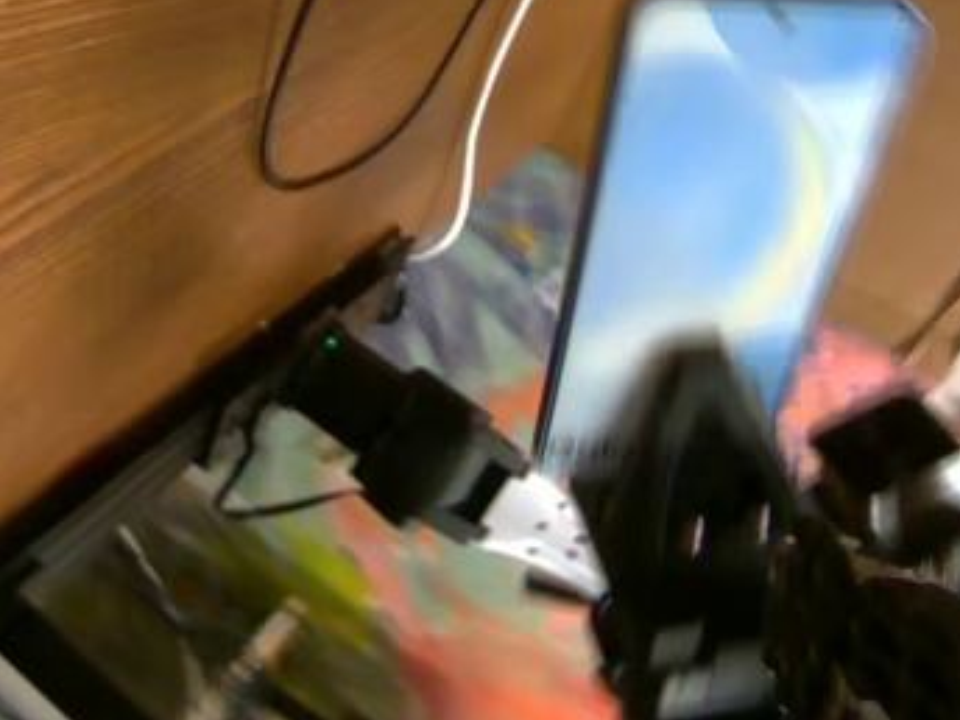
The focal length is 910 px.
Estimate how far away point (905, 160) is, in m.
0.877
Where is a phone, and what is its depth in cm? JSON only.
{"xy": [760, 73], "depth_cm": 22.2}
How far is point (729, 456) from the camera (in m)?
0.270
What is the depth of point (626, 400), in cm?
27.6
